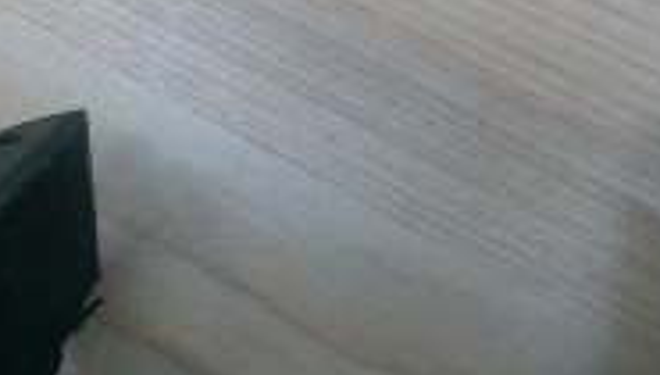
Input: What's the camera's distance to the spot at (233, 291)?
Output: About 0.101 m.
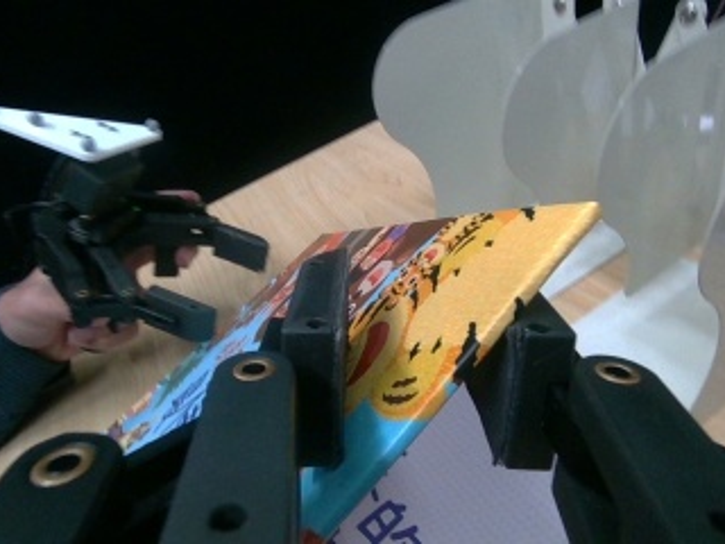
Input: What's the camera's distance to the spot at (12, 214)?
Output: About 0.290 m.
